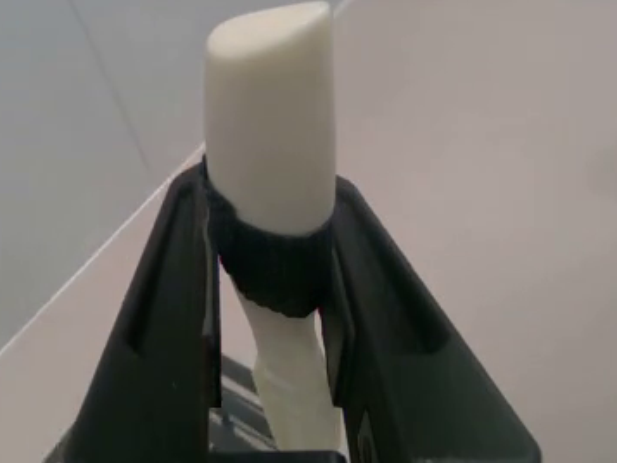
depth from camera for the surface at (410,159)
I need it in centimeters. I'd estimate 77.4 centimeters.
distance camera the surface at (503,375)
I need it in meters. The surface at (503,375) sits about 0.546 meters away.
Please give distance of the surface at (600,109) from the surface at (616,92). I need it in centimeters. They're about 3.4 centimeters apart.
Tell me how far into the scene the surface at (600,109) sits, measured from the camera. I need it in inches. Close to 31.9 inches.
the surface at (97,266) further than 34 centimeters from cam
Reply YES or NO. YES
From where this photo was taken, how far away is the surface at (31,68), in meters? Looks like 0.566 meters.
